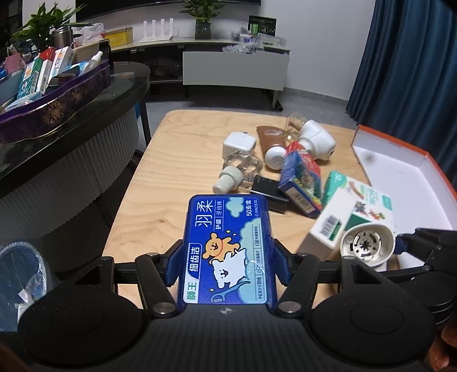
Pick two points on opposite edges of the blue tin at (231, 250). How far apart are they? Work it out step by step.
True size ≈ 5.7 cm
Edges: (182, 250), (274, 250)
Apparent size = 274 − 182 = 92 px
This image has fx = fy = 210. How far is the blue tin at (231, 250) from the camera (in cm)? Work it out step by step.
Depth = focal length × true size ÷ apparent size = 210 × 5.7 ÷ 92 = 13.0 cm
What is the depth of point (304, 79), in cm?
149.8
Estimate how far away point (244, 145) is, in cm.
28.7
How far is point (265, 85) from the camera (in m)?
1.129
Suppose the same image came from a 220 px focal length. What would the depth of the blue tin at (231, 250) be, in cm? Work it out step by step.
Depth = focal length × true size ÷ apparent size = 220 × 5.7 ÷ 92 = 13.6 cm
